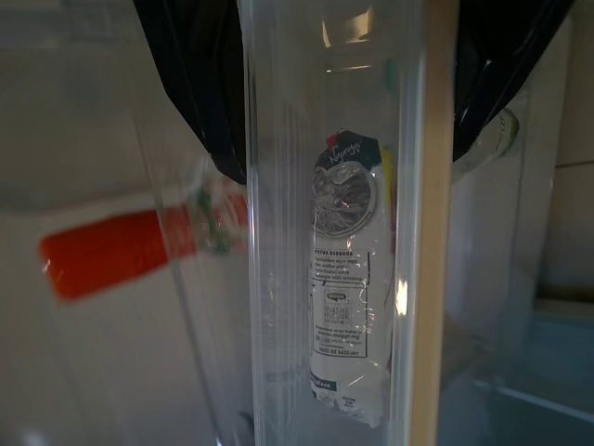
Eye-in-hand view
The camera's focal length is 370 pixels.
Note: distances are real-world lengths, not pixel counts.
How much distance lies between the point at (418,269) and the point at (551,20), point to point?
Answer: about 5.4cm
Camera-to-point at (419,255) range?
Answer: about 8.5cm
How far is the point at (226,24) from me, looking through this camera?
Answer: about 6.9cm
Measured from the camera, is the point at (418,269) farther than the point at (551,20)? (Y/N)
Answer: Y
Give me the depth of the point at (204,96).
Answer: about 7.4cm
Tell me the distance from the viewpoint to the point at (549,19).
Answer: about 6.5cm
